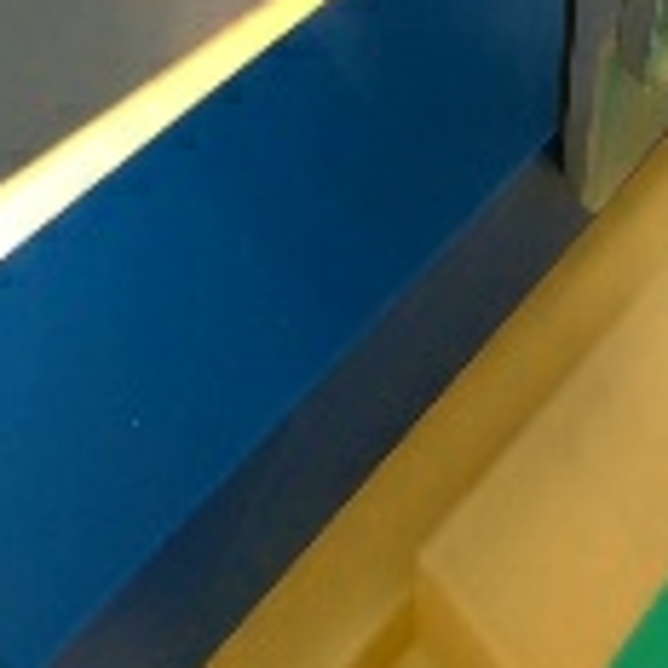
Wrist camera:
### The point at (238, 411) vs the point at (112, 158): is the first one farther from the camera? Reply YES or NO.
NO

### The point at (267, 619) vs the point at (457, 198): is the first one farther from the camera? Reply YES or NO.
YES

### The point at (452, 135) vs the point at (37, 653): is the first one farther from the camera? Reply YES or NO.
YES

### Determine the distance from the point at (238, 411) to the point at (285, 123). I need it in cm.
~3.5 centimeters

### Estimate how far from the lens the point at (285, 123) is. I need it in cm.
~12.8 centimeters

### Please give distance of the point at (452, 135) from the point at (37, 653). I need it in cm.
~7.0 centimeters

